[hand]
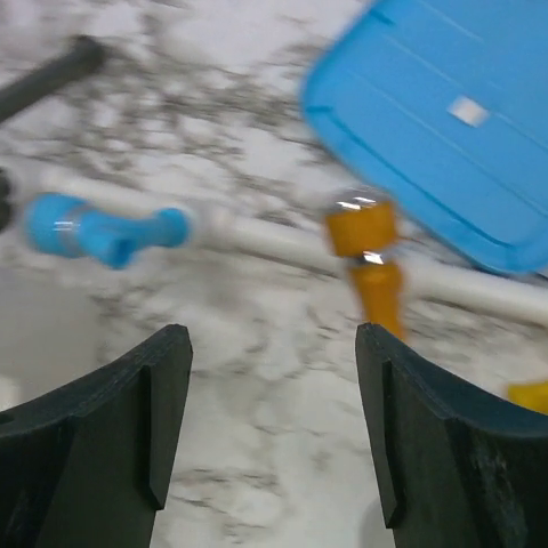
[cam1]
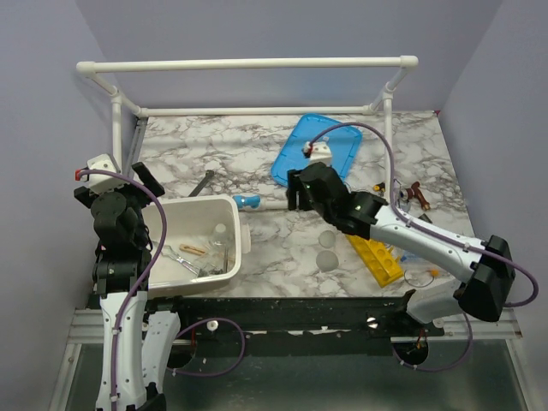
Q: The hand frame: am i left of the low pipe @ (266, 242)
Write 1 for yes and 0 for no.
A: 0
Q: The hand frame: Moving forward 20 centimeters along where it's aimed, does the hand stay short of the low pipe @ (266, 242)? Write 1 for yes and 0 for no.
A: 0
